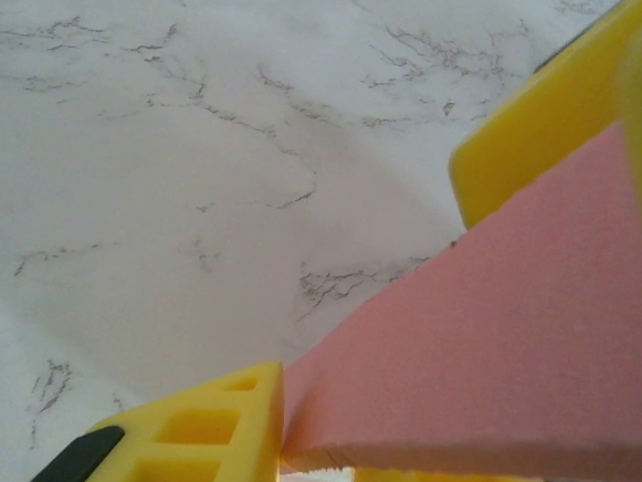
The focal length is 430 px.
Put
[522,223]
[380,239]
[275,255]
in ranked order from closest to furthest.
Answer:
[522,223] < [275,255] < [380,239]

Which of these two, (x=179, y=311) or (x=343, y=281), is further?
(x=343, y=281)

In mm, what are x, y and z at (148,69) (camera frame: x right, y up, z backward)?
(-72, 71, -178)

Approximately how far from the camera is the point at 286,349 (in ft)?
0.47

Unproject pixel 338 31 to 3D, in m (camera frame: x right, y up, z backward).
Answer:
(0.010, 0.116, -0.241)

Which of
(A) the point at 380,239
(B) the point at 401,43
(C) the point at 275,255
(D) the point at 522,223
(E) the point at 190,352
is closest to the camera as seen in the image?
(D) the point at 522,223

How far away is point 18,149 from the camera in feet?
0.46

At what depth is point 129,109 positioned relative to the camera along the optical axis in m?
0.17

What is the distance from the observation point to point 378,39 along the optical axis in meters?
0.25

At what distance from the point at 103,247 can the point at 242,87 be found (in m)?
0.10

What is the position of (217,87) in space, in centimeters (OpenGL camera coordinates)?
(-4.5, 6.6, -18.8)

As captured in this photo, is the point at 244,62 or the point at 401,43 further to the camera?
the point at 401,43

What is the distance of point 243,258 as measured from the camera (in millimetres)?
154

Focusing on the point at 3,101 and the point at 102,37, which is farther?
the point at 102,37

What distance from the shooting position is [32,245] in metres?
0.13

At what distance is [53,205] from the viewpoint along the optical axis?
137mm

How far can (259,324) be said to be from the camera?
0.474 ft

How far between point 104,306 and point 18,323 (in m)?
0.02

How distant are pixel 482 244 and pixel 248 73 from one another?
6.44 inches

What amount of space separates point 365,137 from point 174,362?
133 mm

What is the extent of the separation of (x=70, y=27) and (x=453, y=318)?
0.624 feet

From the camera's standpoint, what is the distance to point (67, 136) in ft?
0.49

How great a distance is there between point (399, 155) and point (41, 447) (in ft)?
0.58
